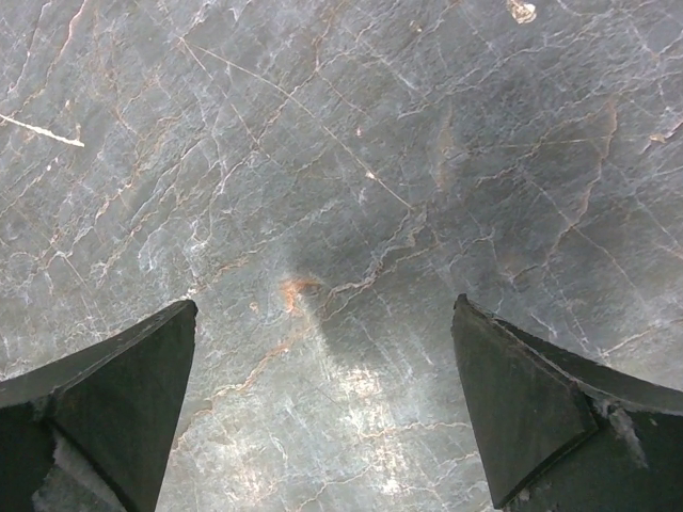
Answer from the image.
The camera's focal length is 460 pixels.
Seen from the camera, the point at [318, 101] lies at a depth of 6.9 inches.
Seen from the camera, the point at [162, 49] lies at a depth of 7.8 inches.
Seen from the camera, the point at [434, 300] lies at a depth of 6.5 inches.
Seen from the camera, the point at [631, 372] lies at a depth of 5.6 inches.
